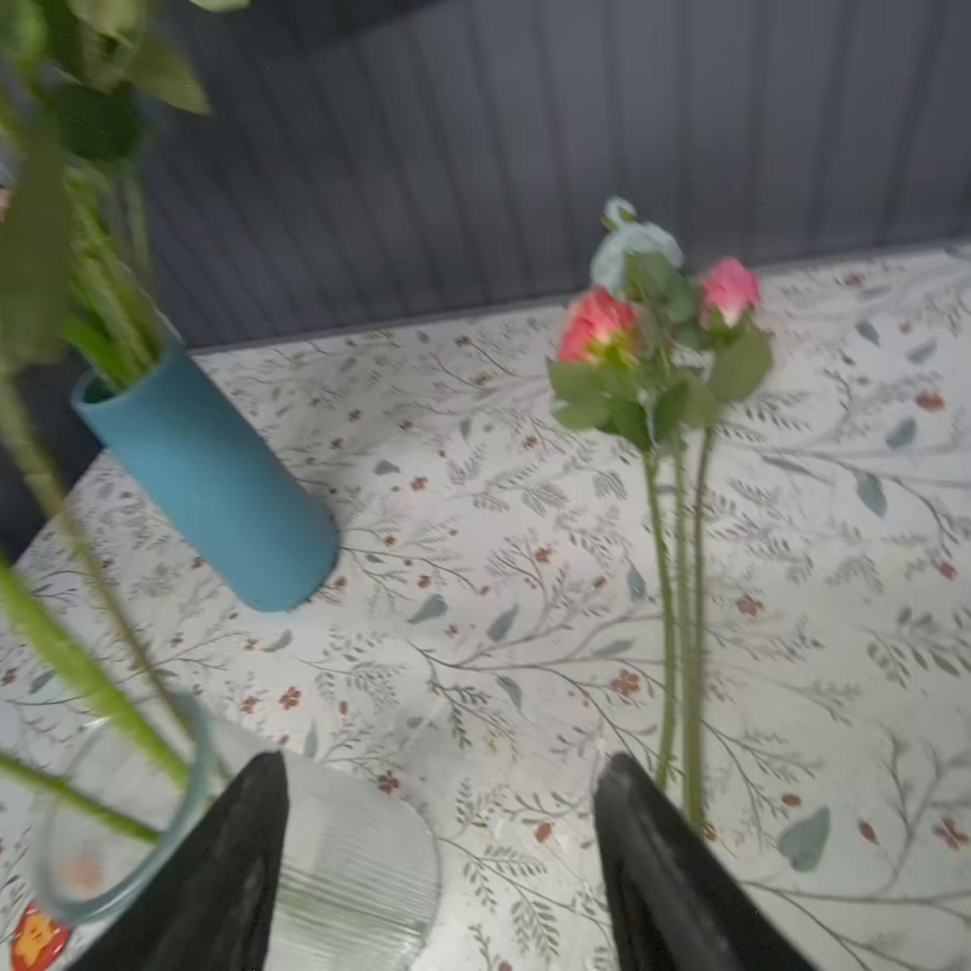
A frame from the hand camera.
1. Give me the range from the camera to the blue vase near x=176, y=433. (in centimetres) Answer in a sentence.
The blue vase near x=176, y=433 has a depth from the camera of 34.4 centimetres.
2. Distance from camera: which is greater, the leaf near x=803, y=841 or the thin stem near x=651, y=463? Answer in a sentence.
Of the two, the leaf near x=803, y=841 and the thin stem near x=651, y=463, the farther is the thin stem.
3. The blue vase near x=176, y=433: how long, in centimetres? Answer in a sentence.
The longest side of the blue vase near x=176, y=433 is approximately 20.3 centimetres.
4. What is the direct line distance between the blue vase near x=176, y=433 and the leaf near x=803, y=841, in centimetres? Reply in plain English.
Straight-line distance, the blue vase near x=176, y=433 to the leaf near x=803, y=841: 40.3 centimetres.
